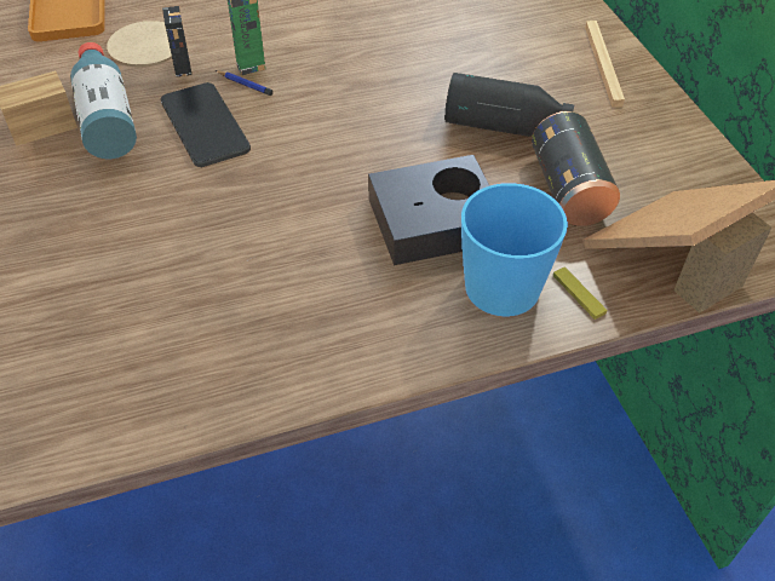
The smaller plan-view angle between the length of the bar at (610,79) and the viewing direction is 3°.
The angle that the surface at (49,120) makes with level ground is 90°.
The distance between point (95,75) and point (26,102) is 8 cm.
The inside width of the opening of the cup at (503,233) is 9 cm.
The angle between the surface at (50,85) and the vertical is 90°.
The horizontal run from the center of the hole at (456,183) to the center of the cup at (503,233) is 12 cm.
